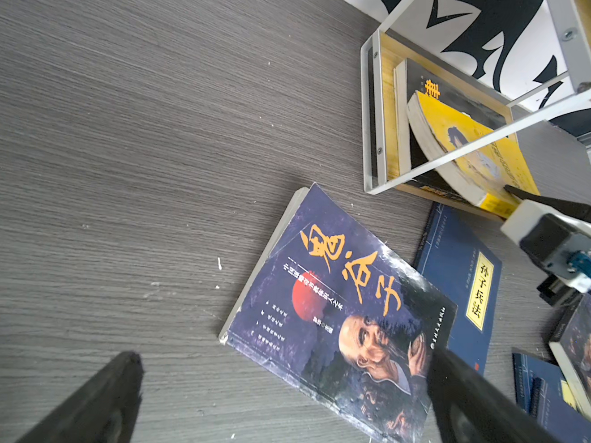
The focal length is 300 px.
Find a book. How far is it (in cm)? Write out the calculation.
Pixel: (339, 317)
Opposite edges: (309, 395), (398, 256)
Span in pixels = √((398 − 309)² + (395 − 256)²) = 165 px
True span ≈ 15.1 cm
Distance from the camera = focal length × true span / span in pixels = 300 × 15.1 / 165 = 27.5 cm
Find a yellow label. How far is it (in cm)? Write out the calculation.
Pixel: (479, 295)
Opposite edges: (474, 323), (487, 258)
Span in pixels = √((487 − 474)² + (323 − 258)²) = 66 px
True span ≈ 8.8 cm
Distance from the camera = focal length × true span / span in pixels = 300 × 8.8 / 66 = 40.0 cm
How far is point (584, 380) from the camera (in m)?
0.416
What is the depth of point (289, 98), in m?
0.341
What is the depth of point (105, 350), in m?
0.204
